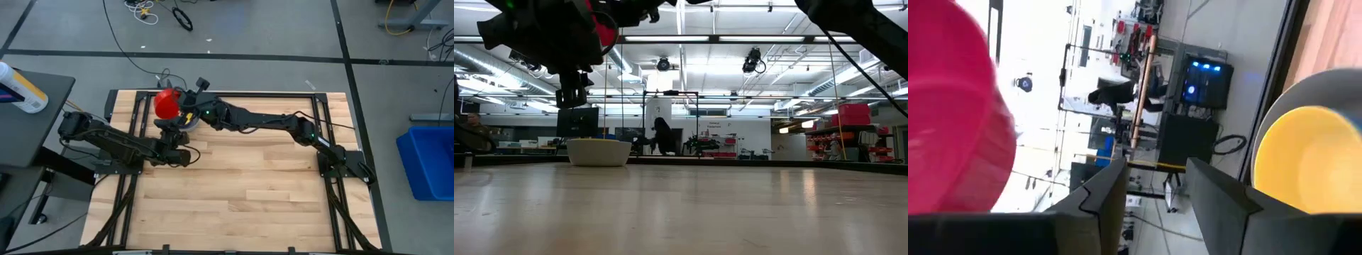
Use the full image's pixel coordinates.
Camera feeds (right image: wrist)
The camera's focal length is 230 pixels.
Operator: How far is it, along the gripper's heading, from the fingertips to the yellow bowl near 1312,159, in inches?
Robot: 4.6 inches.
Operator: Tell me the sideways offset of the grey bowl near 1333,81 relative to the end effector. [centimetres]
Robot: 15.6 centimetres to the right.
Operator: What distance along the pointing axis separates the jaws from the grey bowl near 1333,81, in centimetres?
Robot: 9.9 centimetres.
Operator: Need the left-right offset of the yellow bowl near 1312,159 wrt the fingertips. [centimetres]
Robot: 17.3 centimetres to the right.
